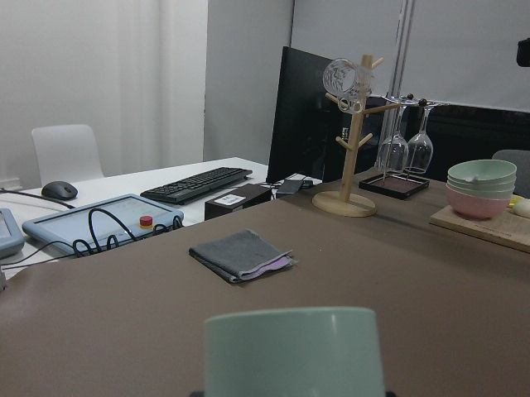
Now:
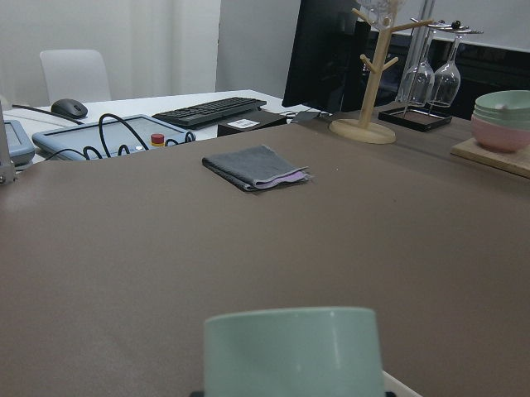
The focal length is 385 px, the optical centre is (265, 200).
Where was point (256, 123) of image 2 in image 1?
[242, 198]
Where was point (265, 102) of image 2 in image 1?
[251, 171]
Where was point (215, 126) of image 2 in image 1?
[203, 201]
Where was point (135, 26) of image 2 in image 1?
[124, 100]
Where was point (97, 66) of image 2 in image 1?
[87, 140]
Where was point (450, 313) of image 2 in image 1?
out of view
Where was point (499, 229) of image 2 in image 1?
[479, 308]
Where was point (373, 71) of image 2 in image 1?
[349, 149]
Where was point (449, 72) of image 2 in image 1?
[421, 141]
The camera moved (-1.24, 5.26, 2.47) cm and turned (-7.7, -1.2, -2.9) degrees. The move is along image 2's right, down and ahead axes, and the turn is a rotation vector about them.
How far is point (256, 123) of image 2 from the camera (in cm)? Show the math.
Match in image 1: (242, 198)
Lens distortion: small
Corrected for the turn = (242, 198) rotated by (7.7, 1.2, 2.9) degrees = (251, 145)
Disparity in y = 145 - 123 = 22 px
Pixels from centre = 145 - 200 = -55 px
Depth = (focal length * move down - pixels from centre * move ahead) / disparity = (385 * 5.26 - (-55) * 2.47) / 22 = (2025.1 - (-135.85)) / 22 = 2160.95 / 22 = 98.2 cm
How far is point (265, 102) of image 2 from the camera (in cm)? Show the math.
Match in image 1: (251, 171)
Lens distortion: small
Corrected for the turn = (251, 171) rotated by (7.7, 1.2, 2.9) degrees = (262, 118)
Disparity in y = 118 - 102 = 16 px
Pixels from centre = 118 - 200 = -82 px
Depth = (focal length * move down - pixels from centre * move ahead) / disparity = (385 * 5.26 - (-82) * 2.47) / 16 = (2025.1 - (-202.54)) / 16 = 2227.64 / 16 = 139.2 cm
